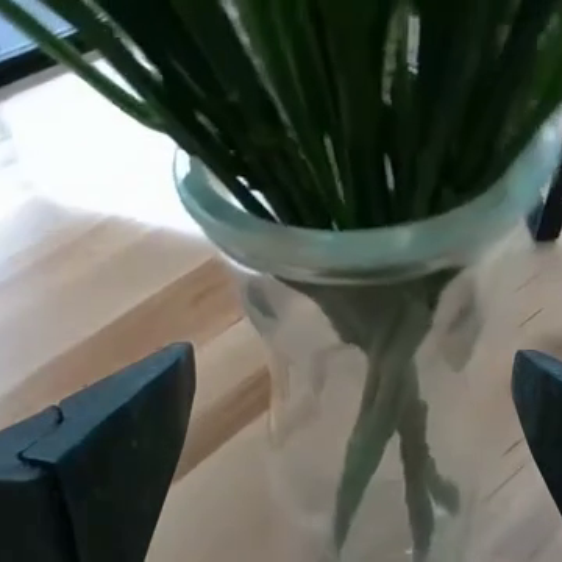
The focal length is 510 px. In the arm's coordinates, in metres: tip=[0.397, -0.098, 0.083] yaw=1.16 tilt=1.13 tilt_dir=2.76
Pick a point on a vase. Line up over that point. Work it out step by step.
Vase: at (377, 498)
Where the gripper would land: (358, 514)
Gap right in the picture ~ 0.007 m
Gap up in the picture ~ 0.005 m
Picture right, in the arm's axes = (cos(yaw), sin(yaw)) = (cos(1.16), sin(1.16)) = (0.399, 0.917)
Picture up, in the arm's axes = (-sin(yaw), cos(yaw)) = (-0.917, 0.399)
Move = gap right * picture right + gap up * picture up = 0.007 * (0.399, 0.917) + 0.005 * (-0.917, 0.399) = (-0.002, 0.008) m
Target = tip + move = (0.397, -0.098) + (-0.002, 0.008) = (0.395, -0.090) m
Distance to move = sqrt((-0.002)**2 + 0.008**2) = 0.008 m
Lined up before moving (within 0.02 m)? 0.008 < 0.02, so yes
